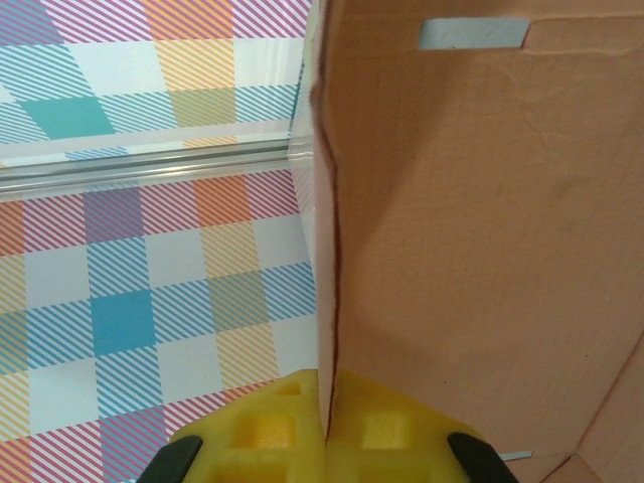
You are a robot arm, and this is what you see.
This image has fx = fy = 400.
- Given the spot at pixel (x=409, y=446) and the spot at pixel (x=49, y=281), return the one farther from the camera.
- the spot at pixel (x=49, y=281)
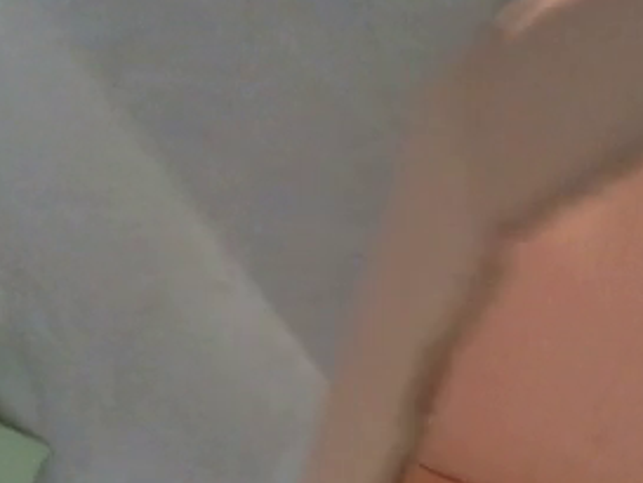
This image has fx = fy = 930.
- Given the spot at pixel (x=590, y=375) and the spot at pixel (x=50, y=399), return the one farther from the camera.
- the spot at pixel (x=50, y=399)
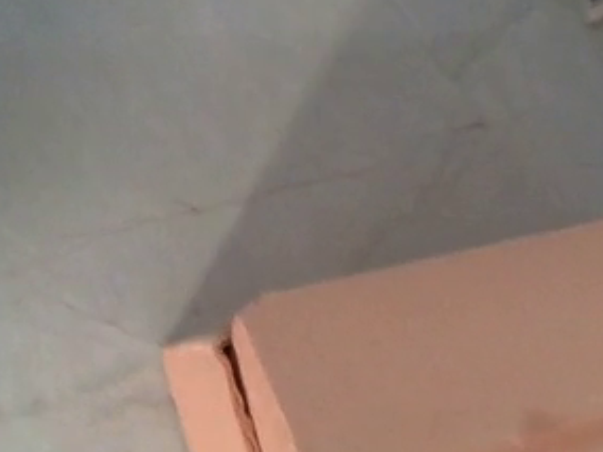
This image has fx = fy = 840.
- Given the spot at pixel (x=98, y=164) and the spot at pixel (x=536, y=385), return the one farther from the camera.
- the spot at pixel (x=98, y=164)
